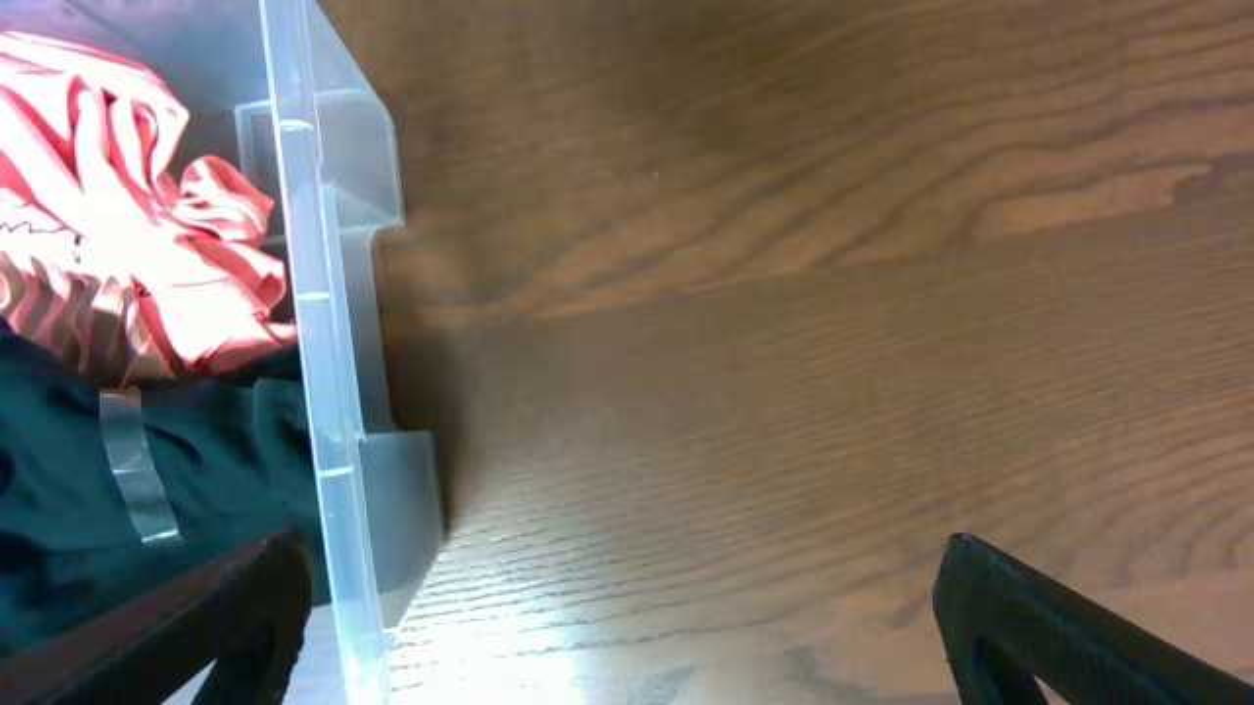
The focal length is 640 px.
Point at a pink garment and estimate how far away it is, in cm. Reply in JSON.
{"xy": [142, 237], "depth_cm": 25.5}
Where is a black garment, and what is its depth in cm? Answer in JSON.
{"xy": [224, 423], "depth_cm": 23.5}
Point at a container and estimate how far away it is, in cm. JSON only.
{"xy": [238, 61], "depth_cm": 29.4}
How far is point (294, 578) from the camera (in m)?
0.09
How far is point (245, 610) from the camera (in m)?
0.08
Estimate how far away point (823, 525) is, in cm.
31.1
